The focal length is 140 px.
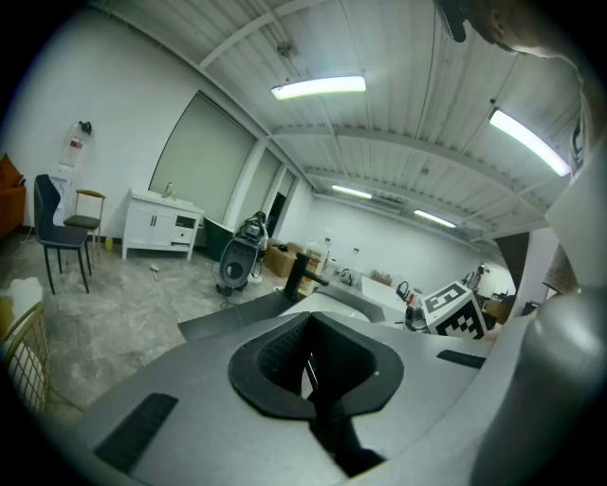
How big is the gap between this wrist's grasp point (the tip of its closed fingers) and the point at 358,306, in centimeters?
72.9

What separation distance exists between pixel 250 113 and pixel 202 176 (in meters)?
1.429

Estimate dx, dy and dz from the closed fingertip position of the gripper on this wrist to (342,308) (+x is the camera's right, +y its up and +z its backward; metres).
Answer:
(0.159, -0.256, -0.530)

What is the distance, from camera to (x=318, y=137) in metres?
2.261

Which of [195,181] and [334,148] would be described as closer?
[195,181]

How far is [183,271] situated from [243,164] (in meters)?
2.383

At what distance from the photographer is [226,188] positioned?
2567mm

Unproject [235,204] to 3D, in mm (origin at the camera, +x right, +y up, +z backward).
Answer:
(-1500, 804, -2760)

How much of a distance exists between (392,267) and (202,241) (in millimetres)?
5112

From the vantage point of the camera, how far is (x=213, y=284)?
1618mm

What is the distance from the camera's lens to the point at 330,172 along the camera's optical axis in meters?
3.796

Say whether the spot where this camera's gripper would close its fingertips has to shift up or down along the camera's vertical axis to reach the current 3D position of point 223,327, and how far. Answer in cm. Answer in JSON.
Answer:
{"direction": "down", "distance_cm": 13.7}

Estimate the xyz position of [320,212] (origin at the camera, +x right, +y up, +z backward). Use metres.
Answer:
(0.456, 1.136, -5.186)

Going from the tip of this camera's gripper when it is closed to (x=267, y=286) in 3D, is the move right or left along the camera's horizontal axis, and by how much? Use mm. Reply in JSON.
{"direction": "left", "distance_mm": 663}

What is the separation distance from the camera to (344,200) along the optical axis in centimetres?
462.7

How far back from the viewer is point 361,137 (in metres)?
1.850

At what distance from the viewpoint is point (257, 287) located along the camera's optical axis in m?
2.085

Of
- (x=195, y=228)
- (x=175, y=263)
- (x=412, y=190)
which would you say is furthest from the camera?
(x=412, y=190)

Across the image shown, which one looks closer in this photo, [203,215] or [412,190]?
[203,215]

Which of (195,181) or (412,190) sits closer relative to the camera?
(195,181)

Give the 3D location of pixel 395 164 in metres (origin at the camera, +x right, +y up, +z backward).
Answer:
(1.732, 1.558, -2.391)

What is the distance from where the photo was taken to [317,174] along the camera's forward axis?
154.61 inches

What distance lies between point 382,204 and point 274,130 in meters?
3.668

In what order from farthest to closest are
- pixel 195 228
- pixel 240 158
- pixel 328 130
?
pixel 240 158
pixel 328 130
pixel 195 228

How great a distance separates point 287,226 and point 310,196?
1.481 m

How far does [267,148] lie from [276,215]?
193.6cm

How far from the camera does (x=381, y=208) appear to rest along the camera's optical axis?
419.8 cm
